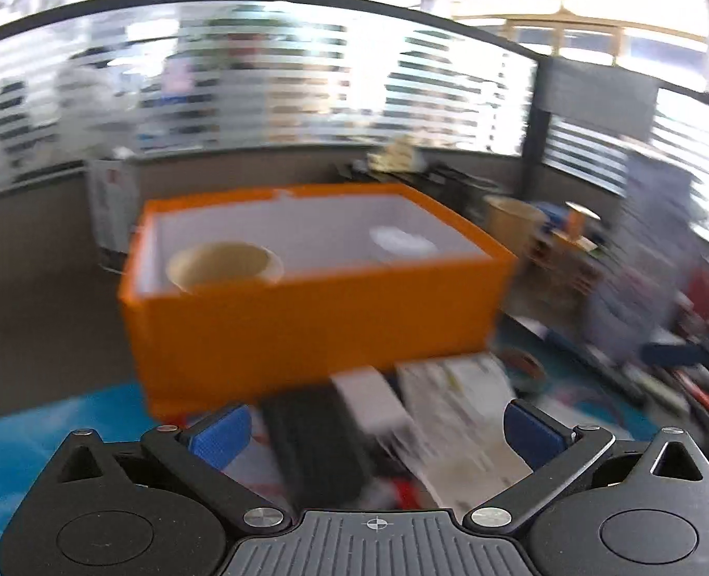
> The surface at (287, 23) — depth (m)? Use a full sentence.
The camera is separated from the surface at (287, 23) by 0.410 m.
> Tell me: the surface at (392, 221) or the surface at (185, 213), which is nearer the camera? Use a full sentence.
Between the surface at (392, 221) and the surface at (185, 213), the one closer to the camera is the surface at (185, 213).
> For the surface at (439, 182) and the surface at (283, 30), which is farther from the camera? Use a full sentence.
Checking the surface at (439, 182) against the surface at (283, 30), the farther from the camera turns out to be the surface at (439, 182).
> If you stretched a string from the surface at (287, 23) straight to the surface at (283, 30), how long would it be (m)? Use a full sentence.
The segment joining the surface at (287, 23) and the surface at (283, 30) has a length of 0.011 m.
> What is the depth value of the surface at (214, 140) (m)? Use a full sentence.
The camera sees the surface at (214, 140) at a depth of 0.450 m.
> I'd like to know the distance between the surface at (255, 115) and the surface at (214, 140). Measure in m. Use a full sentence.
The Euclidean distance from the surface at (255, 115) to the surface at (214, 140) measures 0.062 m.
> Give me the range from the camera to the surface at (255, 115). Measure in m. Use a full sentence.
The range from the camera to the surface at (255, 115) is 0.459 m.
